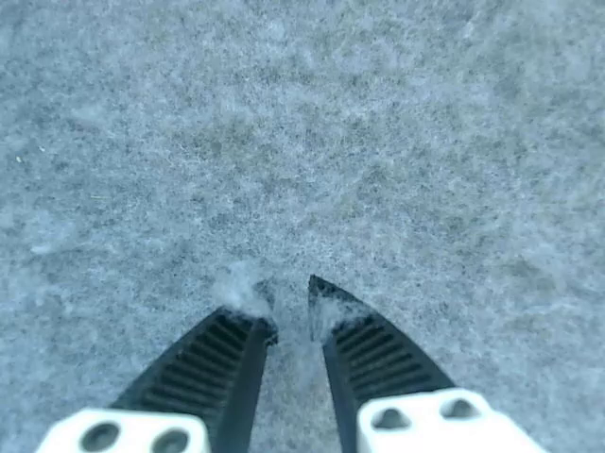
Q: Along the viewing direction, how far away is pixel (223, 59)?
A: 141 millimeters
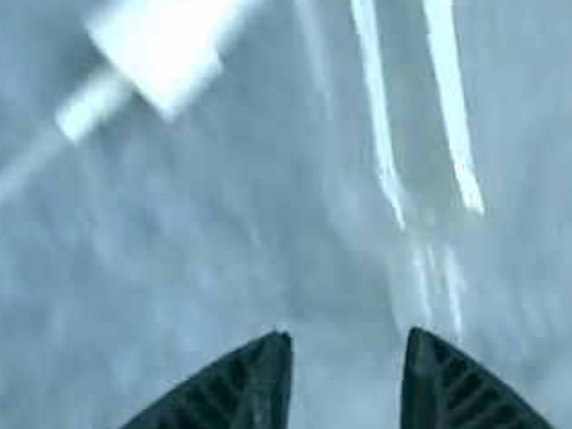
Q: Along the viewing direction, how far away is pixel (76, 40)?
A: 181 millimeters
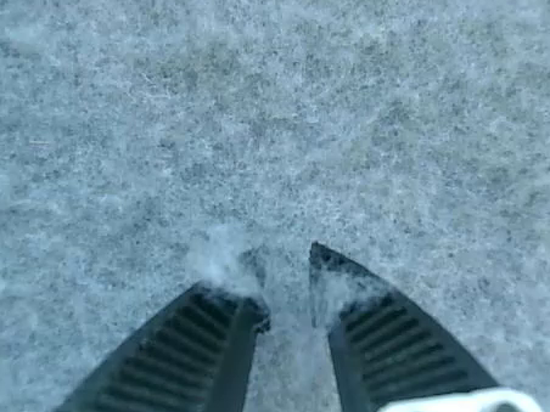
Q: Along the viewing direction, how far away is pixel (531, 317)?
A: 127 millimeters
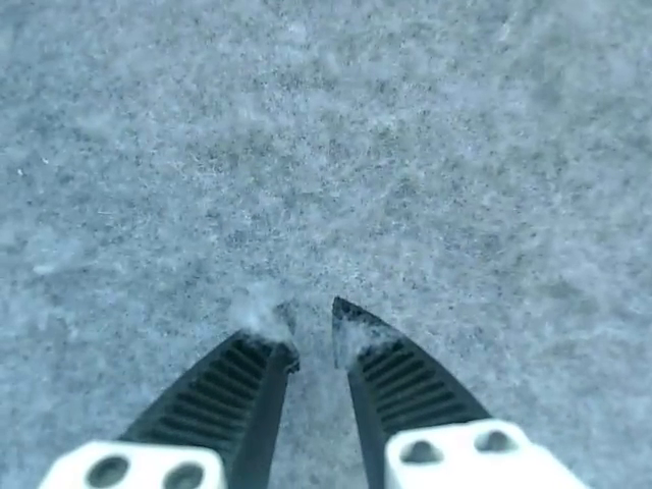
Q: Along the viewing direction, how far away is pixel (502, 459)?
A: 72 millimeters
